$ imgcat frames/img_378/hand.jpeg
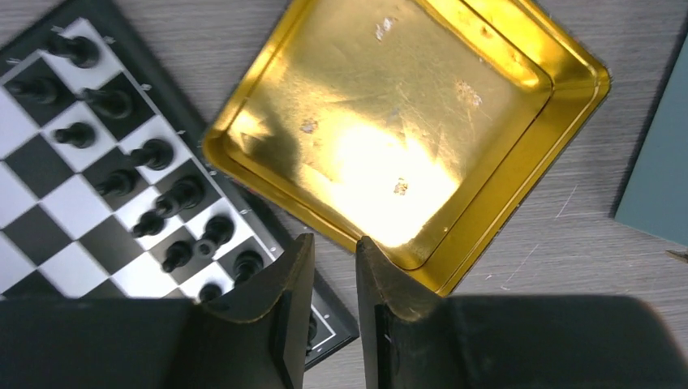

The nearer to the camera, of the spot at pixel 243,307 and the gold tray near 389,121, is the spot at pixel 243,307.
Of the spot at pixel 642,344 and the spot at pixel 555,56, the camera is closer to the spot at pixel 642,344.
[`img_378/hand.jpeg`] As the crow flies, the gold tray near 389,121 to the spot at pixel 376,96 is 2 cm.
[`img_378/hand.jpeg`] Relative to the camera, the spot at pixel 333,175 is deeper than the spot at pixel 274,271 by 15 cm.
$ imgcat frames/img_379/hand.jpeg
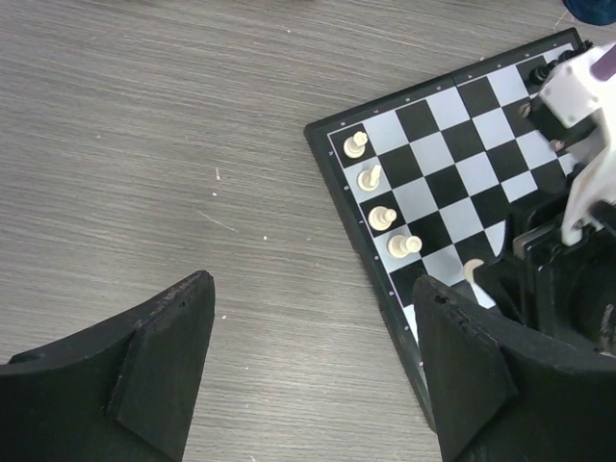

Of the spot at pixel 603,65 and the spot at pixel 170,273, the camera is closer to the spot at pixel 603,65.
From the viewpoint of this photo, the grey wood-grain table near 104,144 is 34 cm away.
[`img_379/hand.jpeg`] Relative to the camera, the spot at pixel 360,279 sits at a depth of 36 cm.
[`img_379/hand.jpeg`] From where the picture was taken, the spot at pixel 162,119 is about 35 cm away.
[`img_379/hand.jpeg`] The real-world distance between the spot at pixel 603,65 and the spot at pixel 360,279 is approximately 24 cm.
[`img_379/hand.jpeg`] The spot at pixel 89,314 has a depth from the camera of 33 cm.
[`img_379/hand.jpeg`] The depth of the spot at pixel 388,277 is 34 cm.
